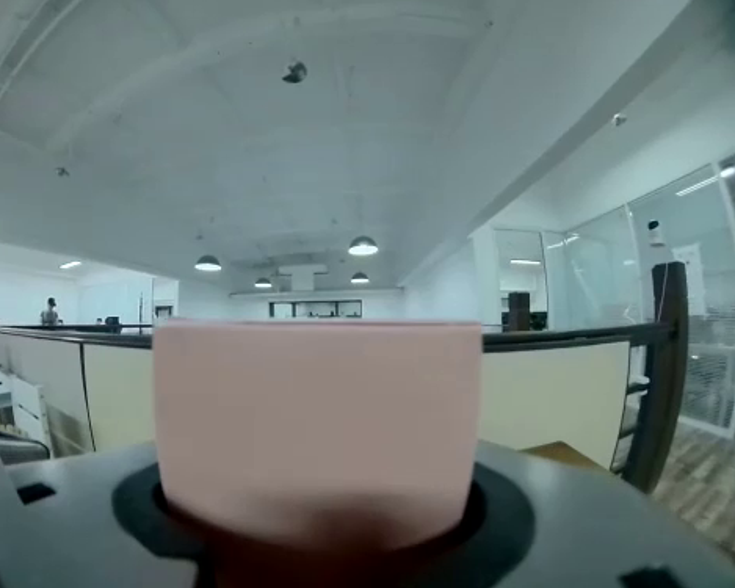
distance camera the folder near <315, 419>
0.06 m.
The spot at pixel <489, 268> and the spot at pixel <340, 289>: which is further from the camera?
The spot at pixel <340, 289>.
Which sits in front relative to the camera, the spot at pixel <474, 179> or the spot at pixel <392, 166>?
The spot at pixel <474, 179>.
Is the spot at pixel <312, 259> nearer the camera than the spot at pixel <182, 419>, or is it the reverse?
The spot at pixel <182, 419>.
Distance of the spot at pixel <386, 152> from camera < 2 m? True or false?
False.
